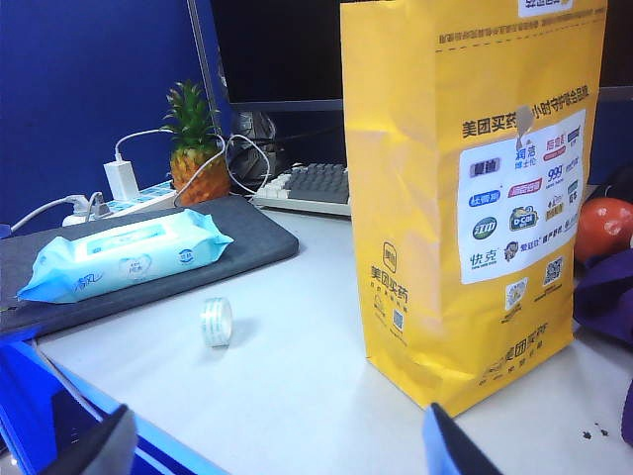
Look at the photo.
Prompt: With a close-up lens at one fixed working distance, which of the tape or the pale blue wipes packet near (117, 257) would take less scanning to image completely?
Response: the tape

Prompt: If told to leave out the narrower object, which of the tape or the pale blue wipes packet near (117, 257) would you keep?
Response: the pale blue wipes packet

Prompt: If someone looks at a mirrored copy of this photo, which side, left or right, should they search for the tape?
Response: right

